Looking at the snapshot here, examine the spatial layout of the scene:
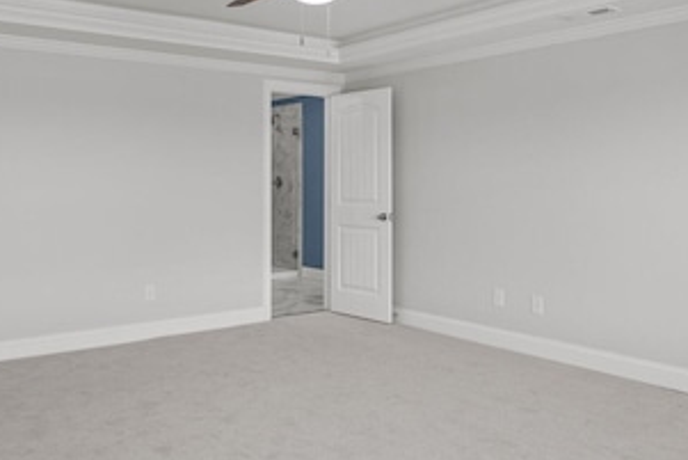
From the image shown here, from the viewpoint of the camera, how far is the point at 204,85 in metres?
5.73

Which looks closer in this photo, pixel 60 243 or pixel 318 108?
pixel 60 243

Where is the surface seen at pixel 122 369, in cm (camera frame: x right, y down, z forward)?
(-144, 90, 460)

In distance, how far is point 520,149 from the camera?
5.36m

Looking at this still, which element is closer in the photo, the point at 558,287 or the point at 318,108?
the point at 558,287

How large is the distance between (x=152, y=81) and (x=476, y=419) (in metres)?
3.39

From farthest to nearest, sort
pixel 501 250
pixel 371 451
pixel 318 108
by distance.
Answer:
1. pixel 318 108
2. pixel 501 250
3. pixel 371 451

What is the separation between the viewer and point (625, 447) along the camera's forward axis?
3.62 m

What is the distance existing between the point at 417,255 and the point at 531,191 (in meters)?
1.18

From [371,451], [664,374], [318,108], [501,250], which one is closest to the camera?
[371,451]

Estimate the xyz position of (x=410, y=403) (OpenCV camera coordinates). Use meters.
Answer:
(0.34, 0.95, 4.12)

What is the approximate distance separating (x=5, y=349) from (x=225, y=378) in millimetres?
1584

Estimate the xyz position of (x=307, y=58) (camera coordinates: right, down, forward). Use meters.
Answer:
(-0.32, -1.41, 5.86)

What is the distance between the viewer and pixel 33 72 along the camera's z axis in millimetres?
4784

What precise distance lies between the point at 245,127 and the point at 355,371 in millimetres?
2375

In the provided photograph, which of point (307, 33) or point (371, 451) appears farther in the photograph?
point (307, 33)

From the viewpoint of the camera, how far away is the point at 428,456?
11.1 ft

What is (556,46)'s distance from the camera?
5.09 m

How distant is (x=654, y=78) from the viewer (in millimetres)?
4600

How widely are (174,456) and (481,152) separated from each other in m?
3.37

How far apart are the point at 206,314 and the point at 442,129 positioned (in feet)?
7.92

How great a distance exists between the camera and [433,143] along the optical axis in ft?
19.5

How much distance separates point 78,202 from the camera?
16.7 ft
